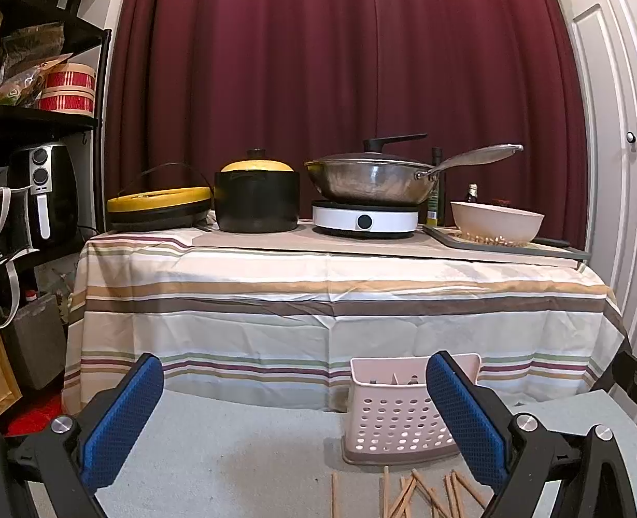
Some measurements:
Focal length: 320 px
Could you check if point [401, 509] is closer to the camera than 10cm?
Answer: no
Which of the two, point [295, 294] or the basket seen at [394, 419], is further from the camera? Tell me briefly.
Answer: Comparing point [295, 294] with the basket seen at [394, 419], the object at greater depth is point [295, 294].
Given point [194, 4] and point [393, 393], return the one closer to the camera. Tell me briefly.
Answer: From the camera's viewpoint, the closer of point [194, 4] and point [393, 393] is point [393, 393].
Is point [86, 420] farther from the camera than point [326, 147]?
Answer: no
